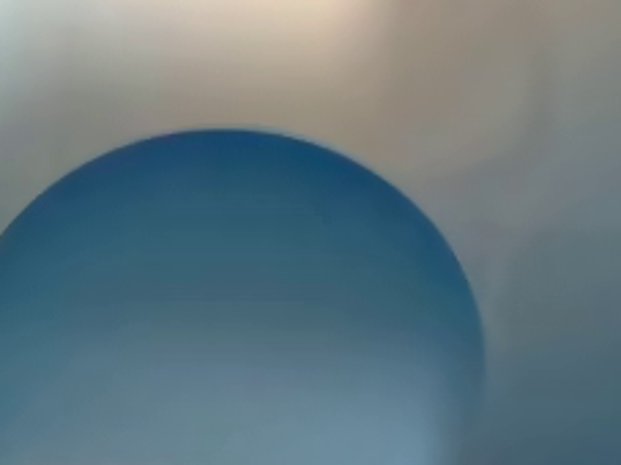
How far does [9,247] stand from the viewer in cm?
7.0

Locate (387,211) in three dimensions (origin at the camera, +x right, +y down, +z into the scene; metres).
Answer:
(0.006, -0.001, 0.075)

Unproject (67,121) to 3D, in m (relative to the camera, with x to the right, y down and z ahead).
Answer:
(-0.019, -0.009, 0.068)

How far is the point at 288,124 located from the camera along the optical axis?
7.2cm

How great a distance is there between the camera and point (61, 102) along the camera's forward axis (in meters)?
0.068

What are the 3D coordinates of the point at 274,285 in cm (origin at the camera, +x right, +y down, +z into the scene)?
(-0.3, 0.5, 7.5)

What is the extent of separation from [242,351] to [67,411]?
1.6 centimetres

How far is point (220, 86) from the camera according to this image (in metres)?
0.070

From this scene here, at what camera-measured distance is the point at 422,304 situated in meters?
0.078

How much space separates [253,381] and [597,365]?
31 mm

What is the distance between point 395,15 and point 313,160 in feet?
0.040

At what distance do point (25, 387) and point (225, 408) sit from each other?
1.7 centimetres

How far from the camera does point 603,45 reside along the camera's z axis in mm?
75

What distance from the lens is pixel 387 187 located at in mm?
74

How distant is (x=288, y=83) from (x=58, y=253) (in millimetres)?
23

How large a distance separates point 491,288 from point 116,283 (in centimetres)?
3.2

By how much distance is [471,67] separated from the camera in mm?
73

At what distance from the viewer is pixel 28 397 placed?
0.073 metres
